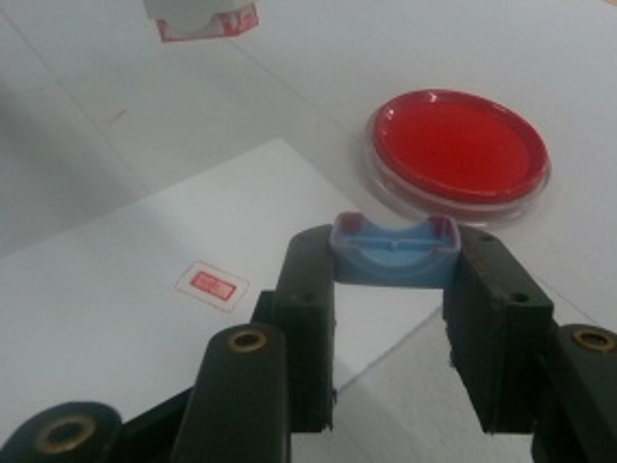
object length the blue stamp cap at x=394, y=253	2.2 cm
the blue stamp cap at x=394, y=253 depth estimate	8.3 cm
